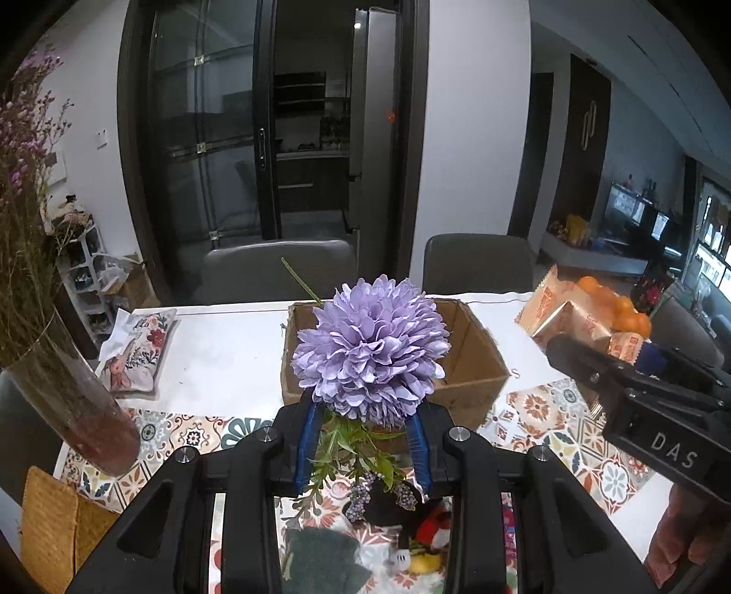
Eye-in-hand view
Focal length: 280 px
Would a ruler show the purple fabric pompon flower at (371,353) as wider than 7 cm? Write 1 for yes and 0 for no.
0

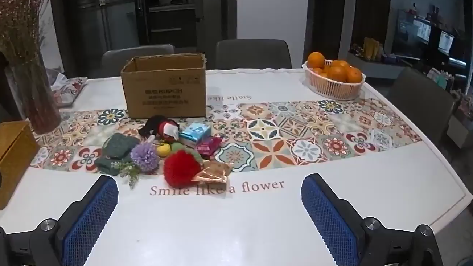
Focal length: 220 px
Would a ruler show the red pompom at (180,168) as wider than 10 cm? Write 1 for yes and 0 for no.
0

